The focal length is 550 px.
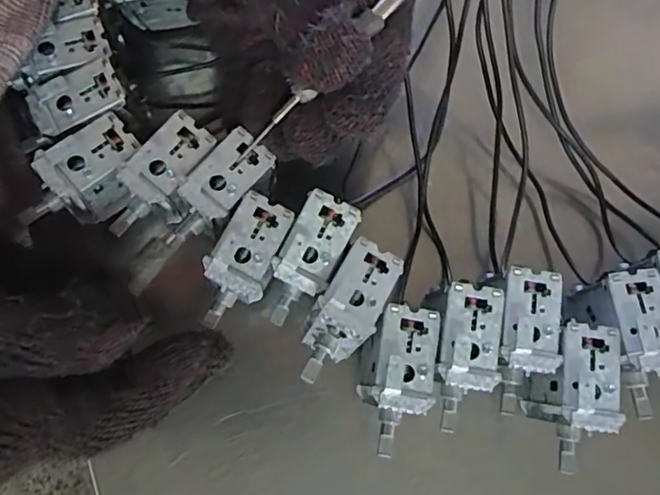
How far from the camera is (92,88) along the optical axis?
0.751ft

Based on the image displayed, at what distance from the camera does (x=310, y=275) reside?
0.698 ft

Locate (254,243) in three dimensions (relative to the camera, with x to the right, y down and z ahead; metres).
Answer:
(-0.030, -0.001, 0.214)

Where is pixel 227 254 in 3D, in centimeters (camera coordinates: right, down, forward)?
(-3.9, 0.3, 20.8)

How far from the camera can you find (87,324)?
184 millimetres

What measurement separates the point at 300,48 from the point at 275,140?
3.9 centimetres

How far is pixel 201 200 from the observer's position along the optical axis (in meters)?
0.215

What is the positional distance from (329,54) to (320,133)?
32mm

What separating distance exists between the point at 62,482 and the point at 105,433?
1095 millimetres

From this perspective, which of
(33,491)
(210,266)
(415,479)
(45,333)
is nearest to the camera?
(45,333)

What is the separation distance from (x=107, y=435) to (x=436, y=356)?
0.120 metres

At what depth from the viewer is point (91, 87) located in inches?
9.01

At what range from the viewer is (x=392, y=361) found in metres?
0.199

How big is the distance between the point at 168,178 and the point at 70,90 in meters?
0.056

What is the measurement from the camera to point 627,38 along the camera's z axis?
51.3cm

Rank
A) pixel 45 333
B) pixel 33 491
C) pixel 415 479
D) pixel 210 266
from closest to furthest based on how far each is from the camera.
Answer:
pixel 45 333
pixel 210 266
pixel 415 479
pixel 33 491

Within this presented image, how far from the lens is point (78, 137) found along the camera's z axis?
0.220 m

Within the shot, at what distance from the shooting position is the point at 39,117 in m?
0.226

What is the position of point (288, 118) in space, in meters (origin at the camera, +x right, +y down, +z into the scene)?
(-0.016, -0.051, 0.218)

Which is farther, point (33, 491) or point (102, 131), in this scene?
point (33, 491)

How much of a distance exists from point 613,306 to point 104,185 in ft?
0.691

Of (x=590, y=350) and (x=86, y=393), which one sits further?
(x=590, y=350)
